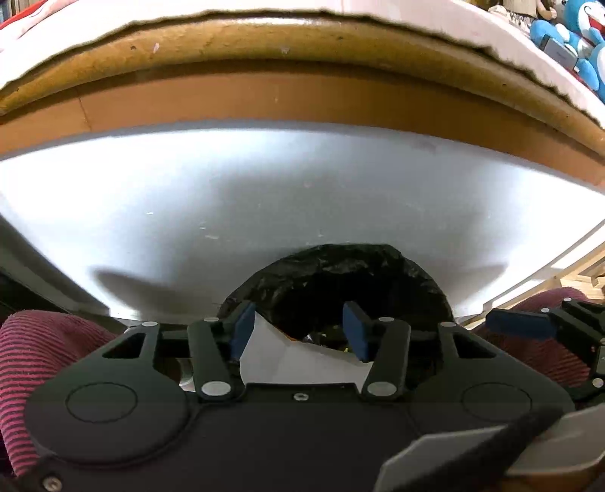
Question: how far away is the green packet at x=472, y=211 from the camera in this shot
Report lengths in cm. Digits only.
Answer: Can't see any green packet.

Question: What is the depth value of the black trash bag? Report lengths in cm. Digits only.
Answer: 33.2

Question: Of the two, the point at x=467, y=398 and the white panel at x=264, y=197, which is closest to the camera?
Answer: point at x=467, y=398

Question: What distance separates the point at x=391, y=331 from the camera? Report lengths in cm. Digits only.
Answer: 9.4

